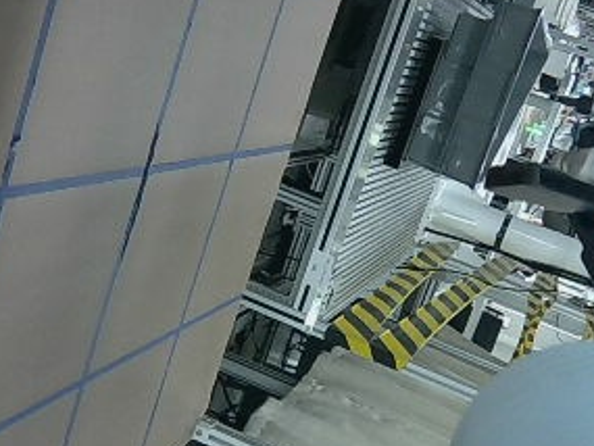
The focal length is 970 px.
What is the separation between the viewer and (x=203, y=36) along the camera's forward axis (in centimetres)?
100.5

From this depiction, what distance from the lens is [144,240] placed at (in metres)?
1.065

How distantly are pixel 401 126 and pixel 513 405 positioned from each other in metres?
2.130

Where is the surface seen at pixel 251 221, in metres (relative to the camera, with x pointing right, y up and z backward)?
(-0.065, 0.001, -1.404)

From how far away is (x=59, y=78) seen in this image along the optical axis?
0.781 m

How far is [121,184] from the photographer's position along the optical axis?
957 mm

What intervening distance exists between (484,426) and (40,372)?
83.0 centimetres

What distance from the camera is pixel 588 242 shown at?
0.314 m

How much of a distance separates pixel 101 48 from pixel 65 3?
2.96 inches

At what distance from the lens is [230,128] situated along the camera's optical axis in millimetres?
1177

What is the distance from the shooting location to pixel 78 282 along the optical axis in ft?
3.119

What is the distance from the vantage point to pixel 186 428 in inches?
59.07

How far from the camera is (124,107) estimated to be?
0.901 meters

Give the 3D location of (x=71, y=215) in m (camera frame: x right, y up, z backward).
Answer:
(-0.199, 0.006, -0.885)

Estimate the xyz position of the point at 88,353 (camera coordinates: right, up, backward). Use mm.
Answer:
(-218, -138, -1035)

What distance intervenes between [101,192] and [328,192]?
1263mm
